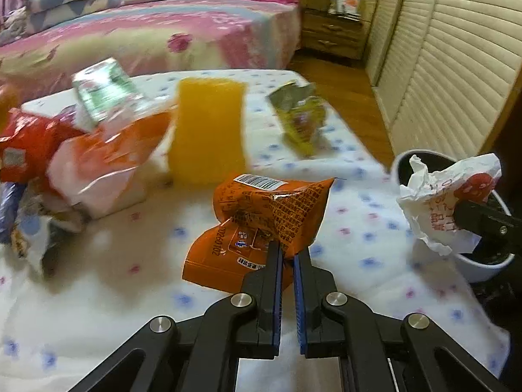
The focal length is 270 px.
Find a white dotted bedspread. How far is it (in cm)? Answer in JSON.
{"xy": [112, 316], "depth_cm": 11.3}
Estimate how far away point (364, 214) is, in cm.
20.1
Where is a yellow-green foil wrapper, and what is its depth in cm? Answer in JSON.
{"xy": [300, 115], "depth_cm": 23.1}
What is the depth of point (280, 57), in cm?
119.5
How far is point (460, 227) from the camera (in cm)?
13.5
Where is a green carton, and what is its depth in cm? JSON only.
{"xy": [106, 94], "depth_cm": 16.9}
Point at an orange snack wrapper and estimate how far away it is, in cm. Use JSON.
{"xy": [270, 218], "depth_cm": 11.9}
